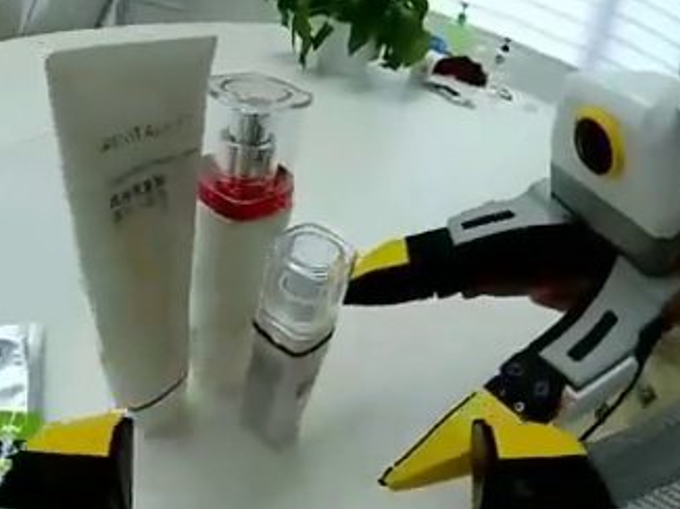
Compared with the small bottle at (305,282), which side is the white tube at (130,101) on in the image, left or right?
left

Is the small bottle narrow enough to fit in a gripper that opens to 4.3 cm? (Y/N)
Y

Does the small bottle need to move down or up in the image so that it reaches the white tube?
up

